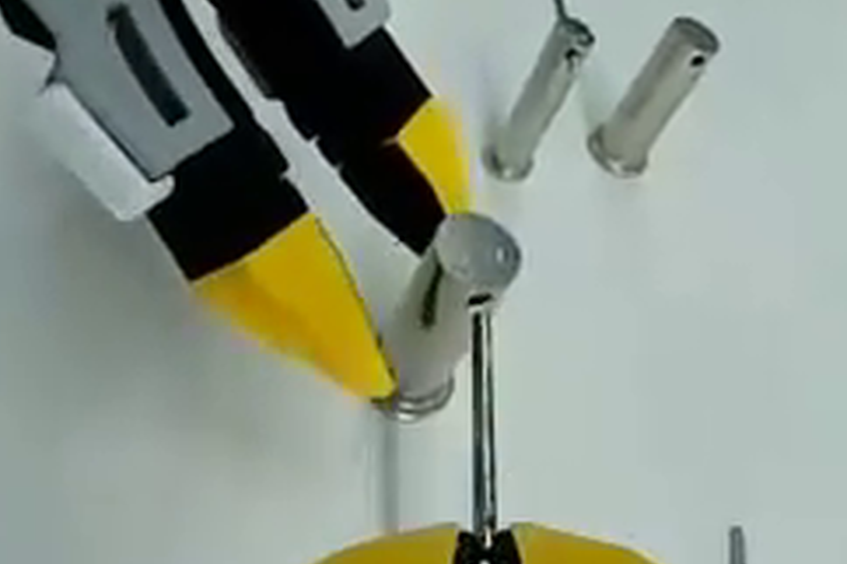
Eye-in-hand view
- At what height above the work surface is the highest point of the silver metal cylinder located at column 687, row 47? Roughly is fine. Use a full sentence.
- The top of the silver metal cylinder located at column 687, row 47 is 64 mm above the work surface.
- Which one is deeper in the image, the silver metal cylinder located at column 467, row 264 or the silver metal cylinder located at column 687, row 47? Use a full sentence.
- Between the silver metal cylinder located at column 467, row 264 and the silver metal cylinder located at column 687, row 47, the one that lies farther from the camera is the silver metal cylinder located at column 687, row 47.
